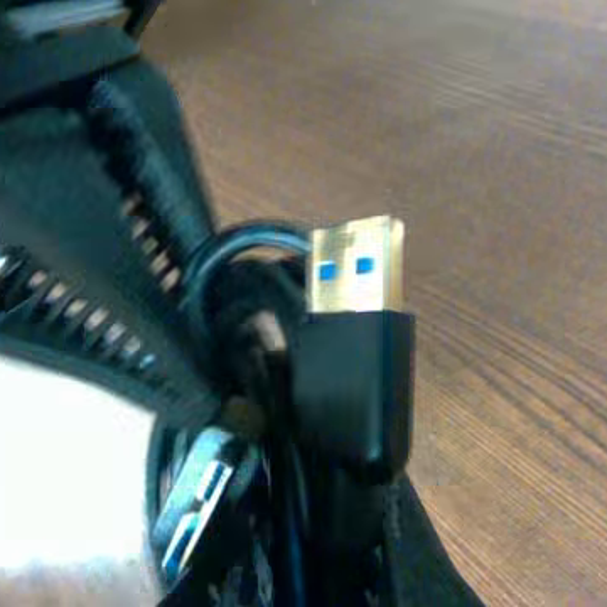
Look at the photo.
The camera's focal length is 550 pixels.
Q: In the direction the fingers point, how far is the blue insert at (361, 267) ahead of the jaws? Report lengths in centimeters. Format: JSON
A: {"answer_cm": 1.3}
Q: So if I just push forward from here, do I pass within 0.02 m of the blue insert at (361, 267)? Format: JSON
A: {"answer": false}
